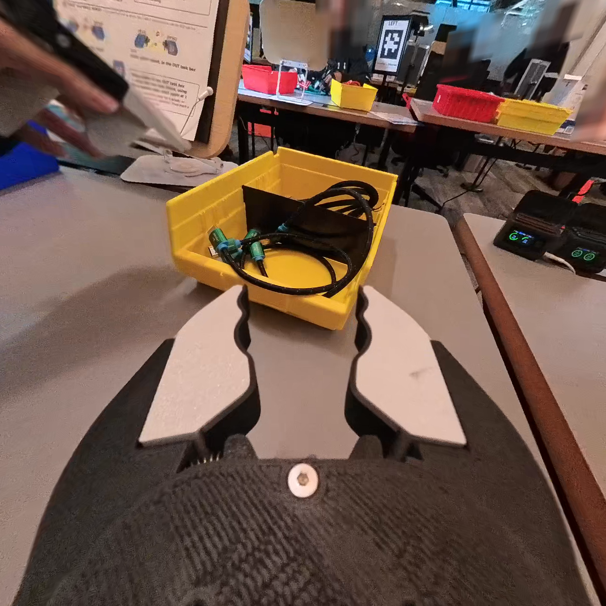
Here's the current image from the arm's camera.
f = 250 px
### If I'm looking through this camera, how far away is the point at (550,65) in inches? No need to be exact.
110 in

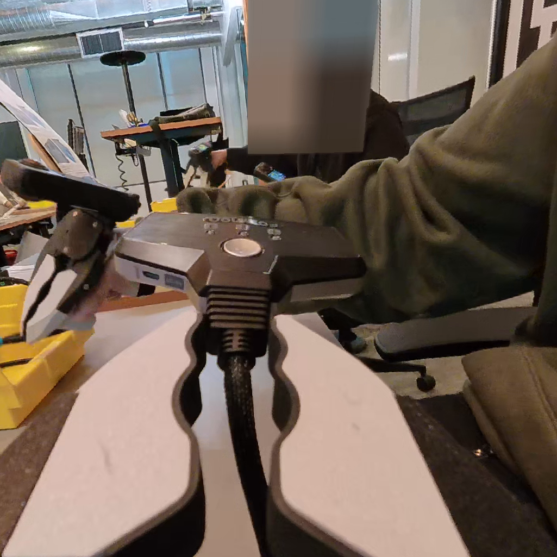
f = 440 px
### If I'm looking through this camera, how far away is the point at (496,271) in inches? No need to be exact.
16 in

